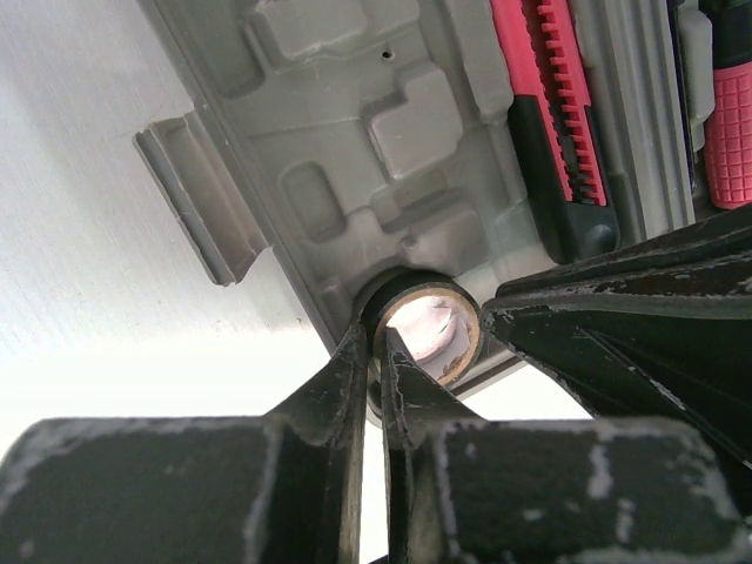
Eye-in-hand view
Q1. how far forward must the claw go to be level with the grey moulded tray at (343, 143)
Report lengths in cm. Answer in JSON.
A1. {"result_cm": 4.1}

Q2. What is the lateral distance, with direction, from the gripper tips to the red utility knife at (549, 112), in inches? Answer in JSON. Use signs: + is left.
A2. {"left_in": -2.2}

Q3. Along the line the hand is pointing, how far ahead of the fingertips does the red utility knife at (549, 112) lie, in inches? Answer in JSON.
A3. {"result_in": 2.1}

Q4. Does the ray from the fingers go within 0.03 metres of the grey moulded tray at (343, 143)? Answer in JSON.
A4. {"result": false}

